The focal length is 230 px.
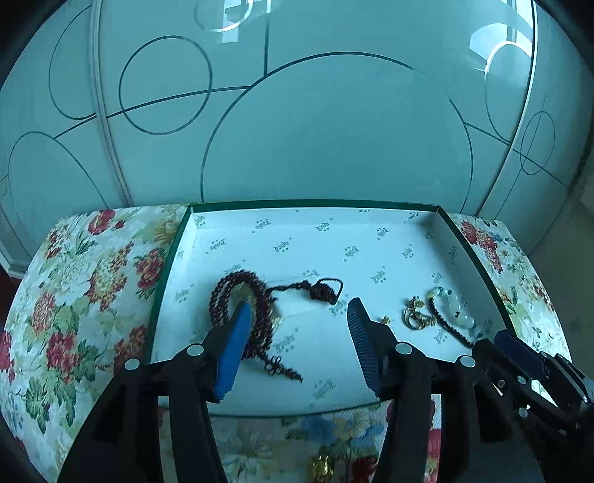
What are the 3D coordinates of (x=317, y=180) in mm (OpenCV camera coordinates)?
(27, -104, 334)

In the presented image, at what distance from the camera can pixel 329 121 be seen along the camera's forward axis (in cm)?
26.9

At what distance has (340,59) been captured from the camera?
8.07 inches

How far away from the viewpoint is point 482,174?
1.069ft

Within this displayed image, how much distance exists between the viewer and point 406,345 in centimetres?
7.6

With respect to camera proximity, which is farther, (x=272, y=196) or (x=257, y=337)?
(x=272, y=196)

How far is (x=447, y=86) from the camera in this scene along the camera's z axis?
0.706 feet

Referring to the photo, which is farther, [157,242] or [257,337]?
[157,242]

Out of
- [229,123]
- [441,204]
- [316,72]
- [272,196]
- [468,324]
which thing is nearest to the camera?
[468,324]

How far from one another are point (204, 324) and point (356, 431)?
153 millimetres

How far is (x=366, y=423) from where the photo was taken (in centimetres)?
13.0

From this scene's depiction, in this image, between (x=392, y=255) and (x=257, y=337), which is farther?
(x=392, y=255)

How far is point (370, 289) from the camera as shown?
8.54 inches

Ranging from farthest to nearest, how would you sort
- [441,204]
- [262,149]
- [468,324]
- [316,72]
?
1. [441,204]
2. [262,149]
3. [316,72]
4. [468,324]

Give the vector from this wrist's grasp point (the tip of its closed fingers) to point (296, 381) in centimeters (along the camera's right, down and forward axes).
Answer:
(-0.2, 6.7, 2.3)

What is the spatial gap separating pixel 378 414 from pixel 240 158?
338 millimetres

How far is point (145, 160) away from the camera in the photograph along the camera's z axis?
277 mm

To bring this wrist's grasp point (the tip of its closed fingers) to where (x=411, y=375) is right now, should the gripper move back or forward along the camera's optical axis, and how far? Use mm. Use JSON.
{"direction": "back", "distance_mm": 69}

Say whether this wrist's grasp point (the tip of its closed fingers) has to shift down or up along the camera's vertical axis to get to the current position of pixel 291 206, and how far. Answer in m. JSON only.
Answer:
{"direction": "up", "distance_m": 0.082}

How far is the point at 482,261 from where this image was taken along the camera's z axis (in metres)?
0.262

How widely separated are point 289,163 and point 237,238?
0.137m

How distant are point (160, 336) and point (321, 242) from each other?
0.622 feet

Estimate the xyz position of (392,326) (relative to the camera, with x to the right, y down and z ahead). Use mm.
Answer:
(86, 71, 190)

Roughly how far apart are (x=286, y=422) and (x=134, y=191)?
40.3 centimetres

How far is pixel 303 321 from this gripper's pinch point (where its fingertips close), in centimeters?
6.6

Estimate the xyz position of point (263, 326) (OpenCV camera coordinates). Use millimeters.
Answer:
(-26, 56, 158)

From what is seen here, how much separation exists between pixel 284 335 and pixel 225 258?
104 mm
